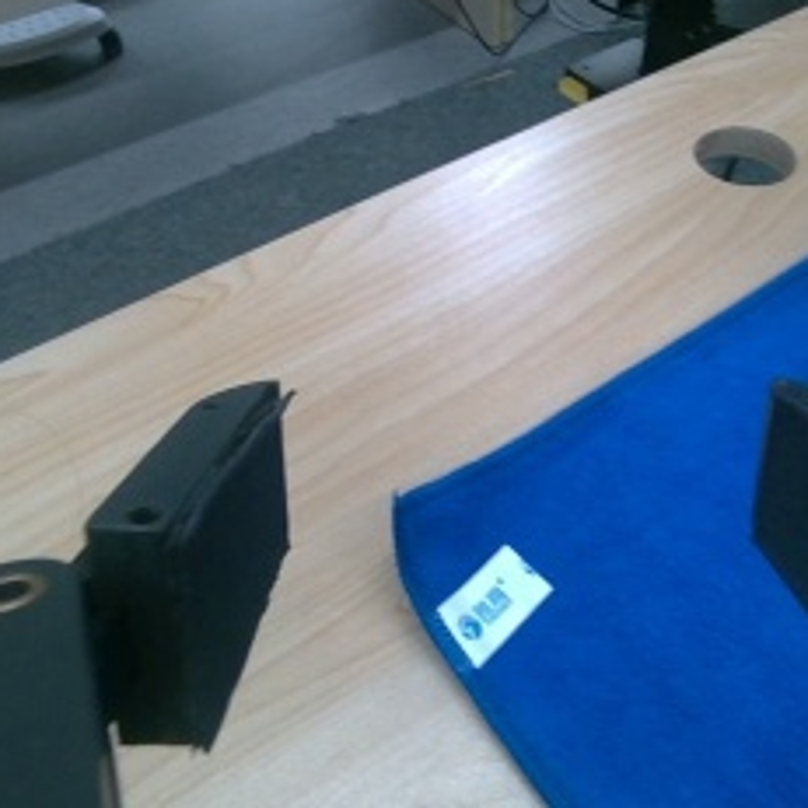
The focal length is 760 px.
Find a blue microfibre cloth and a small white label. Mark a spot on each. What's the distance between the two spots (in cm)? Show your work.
Blue microfibre cloth: at (669, 694), depth ≈ 21.9 cm
Small white label: at (498, 596), depth ≈ 23.6 cm
Offset in the image plane ≈ 5.4 cm
Depth offset = 23.6 − 21.9 = 1.7 cm
Total distance = √(offset in the image plane² + depth offset²) = √(5.4² + 1.7²) = 5.7 cm
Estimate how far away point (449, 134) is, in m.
1.400
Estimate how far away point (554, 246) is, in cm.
34.2
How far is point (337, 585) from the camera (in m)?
0.247
